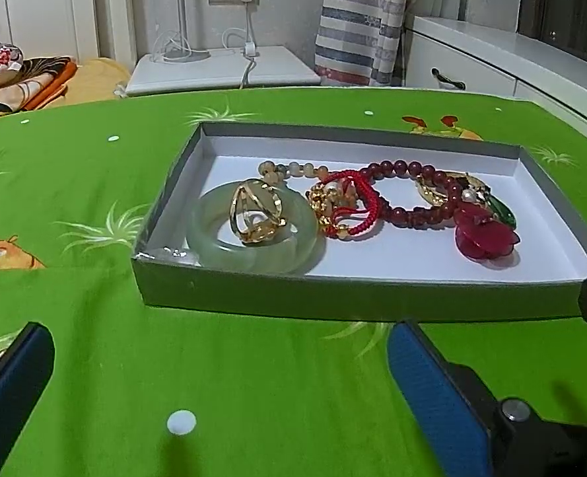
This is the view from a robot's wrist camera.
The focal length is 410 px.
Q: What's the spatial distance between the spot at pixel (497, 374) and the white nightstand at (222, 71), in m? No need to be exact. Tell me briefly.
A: About 1.07m.
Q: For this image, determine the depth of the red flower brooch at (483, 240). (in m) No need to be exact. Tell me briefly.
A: Maybe 0.24m.
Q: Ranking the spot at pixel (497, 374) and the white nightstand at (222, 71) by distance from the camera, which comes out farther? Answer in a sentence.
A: The white nightstand at (222, 71) is further away.
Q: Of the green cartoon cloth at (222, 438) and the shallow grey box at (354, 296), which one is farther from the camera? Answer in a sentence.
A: It would be the shallow grey box.
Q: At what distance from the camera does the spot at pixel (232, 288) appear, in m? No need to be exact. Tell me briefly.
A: About 0.19m.
